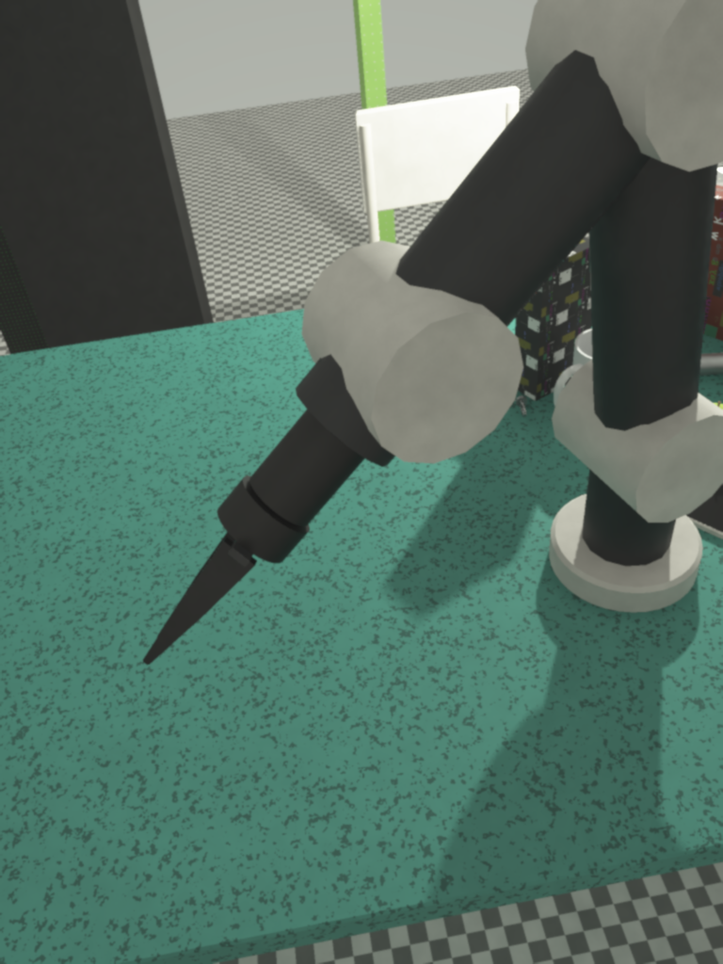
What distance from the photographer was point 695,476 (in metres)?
0.690

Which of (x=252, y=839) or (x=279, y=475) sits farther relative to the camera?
(x=252, y=839)

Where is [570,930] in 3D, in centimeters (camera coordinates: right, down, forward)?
(34.9, 75.0, 137.6)

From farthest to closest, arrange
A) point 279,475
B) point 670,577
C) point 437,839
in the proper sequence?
point 670,577 > point 437,839 > point 279,475

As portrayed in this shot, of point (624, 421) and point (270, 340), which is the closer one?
point (624, 421)

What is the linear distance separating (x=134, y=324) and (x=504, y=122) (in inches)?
42.25

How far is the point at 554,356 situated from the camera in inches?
39.98

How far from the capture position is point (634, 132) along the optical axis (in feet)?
1.566

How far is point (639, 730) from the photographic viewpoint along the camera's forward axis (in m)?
0.685

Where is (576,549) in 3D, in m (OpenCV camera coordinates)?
(0.208, 0.065, 0.797)

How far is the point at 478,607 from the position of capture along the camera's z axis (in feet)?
2.620

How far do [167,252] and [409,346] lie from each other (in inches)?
60.25

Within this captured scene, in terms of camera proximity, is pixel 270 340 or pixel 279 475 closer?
pixel 279 475

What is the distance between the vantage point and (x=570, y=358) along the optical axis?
1037 millimetres

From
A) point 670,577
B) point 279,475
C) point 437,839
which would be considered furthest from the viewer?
point 670,577

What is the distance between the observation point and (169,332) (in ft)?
4.115

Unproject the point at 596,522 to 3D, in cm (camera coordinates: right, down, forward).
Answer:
(21.9, 3.7, 76.7)

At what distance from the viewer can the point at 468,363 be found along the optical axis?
51.2 cm

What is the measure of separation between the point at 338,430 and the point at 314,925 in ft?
1.174

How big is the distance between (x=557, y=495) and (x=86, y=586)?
517 mm

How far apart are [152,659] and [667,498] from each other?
0.436 metres

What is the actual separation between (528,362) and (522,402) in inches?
1.93

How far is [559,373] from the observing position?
1.039 meters
